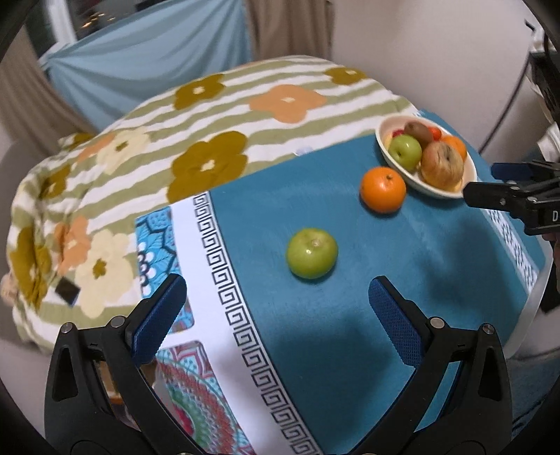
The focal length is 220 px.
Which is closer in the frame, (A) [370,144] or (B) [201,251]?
(B) [201,251]

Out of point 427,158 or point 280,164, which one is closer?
point 427,158

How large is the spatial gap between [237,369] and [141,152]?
0.788 m

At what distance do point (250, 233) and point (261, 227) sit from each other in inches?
0.59

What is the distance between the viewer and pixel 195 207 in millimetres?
292

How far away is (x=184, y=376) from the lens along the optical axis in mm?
169

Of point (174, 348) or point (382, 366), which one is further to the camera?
point (174, 348)

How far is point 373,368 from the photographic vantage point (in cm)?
16.4

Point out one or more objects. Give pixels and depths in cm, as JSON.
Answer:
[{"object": "striped floral quilt", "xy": [209, 139], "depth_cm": 64.6}, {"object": "teal tablecloth", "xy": [350, 315], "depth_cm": 20.0}, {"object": "small round green apple", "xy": [312, 253], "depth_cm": 19.4}]

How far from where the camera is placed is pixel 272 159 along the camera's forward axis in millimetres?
578

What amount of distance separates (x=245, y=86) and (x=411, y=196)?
0.845 meters

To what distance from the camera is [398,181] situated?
0.755ft

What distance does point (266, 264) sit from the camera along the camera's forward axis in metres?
0.239

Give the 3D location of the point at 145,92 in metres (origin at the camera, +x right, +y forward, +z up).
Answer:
(-0.859, 1.027, 0.784)

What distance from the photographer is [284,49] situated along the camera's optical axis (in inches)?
43.71

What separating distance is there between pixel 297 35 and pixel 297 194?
1.411m

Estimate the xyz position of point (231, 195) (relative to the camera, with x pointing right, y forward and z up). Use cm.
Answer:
(-6.6, 29.7, 2.6)

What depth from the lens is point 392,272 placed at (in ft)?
0.715
